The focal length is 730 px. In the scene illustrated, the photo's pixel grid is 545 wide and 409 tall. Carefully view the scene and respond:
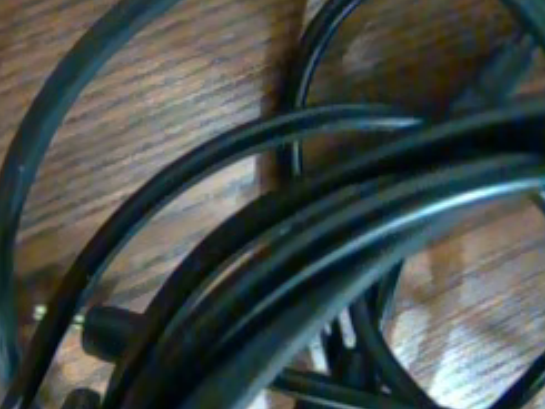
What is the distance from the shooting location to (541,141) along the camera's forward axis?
0.273 ft

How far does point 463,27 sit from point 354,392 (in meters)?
0.058

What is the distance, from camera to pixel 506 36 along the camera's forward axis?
4.82 inches

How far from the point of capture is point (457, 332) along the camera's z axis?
137mm

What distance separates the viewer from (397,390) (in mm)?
113

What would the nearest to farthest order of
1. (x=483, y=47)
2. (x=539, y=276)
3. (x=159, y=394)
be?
(x=159, y=394) < (x=483, y=47) < (x=539, y=276)

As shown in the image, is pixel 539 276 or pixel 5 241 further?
pixel 539 276

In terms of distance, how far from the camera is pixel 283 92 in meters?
0.107

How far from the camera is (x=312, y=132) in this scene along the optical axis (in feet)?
0.341

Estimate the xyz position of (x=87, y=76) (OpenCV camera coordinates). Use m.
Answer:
(-0.024, -0.017, 0.092)

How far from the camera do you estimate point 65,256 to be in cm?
9.9

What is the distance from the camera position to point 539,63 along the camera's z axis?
0.126m

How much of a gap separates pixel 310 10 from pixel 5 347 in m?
0.064

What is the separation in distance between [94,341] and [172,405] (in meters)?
0.024

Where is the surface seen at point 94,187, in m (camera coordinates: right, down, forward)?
(-0.025, -0.002, 0.098)

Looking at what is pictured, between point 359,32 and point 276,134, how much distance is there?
0.071 ft

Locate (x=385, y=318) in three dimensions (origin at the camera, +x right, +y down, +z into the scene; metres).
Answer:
(0.018, 0.019, 0.126)

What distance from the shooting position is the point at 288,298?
0.076 metres

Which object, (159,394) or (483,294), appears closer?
(159,394)

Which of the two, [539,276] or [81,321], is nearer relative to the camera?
[81,321]

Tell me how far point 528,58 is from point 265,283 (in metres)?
0.069

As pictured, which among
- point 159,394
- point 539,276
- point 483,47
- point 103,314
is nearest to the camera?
point 159,394

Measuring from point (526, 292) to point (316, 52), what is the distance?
0.212ft
